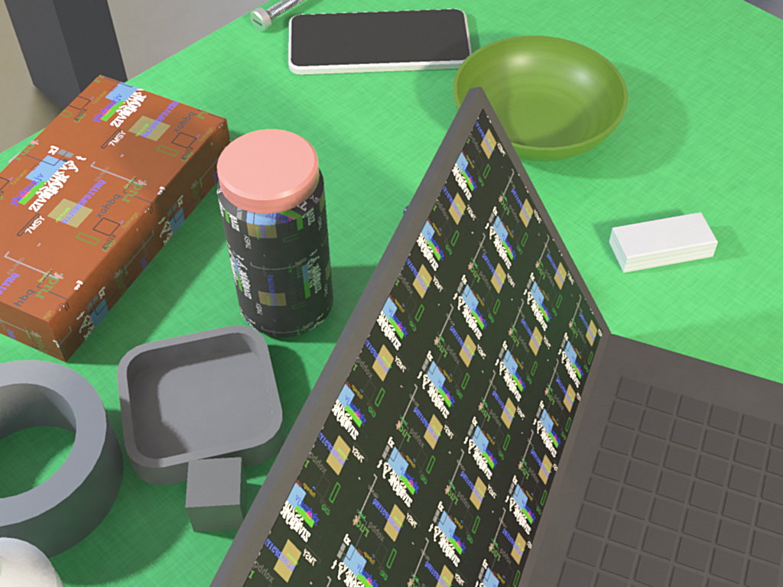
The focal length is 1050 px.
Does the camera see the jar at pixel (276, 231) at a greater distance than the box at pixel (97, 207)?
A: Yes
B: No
B: No
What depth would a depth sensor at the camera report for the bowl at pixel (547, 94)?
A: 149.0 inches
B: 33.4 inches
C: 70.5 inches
B: 33.4 inches
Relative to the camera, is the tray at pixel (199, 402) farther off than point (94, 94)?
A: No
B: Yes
A: No
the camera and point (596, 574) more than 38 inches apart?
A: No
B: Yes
A: No
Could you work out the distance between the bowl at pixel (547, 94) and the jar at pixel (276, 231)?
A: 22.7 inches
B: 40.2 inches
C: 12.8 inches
C: 12.8 inches
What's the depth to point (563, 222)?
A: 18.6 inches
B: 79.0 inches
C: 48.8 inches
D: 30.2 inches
D: 30.2 inches
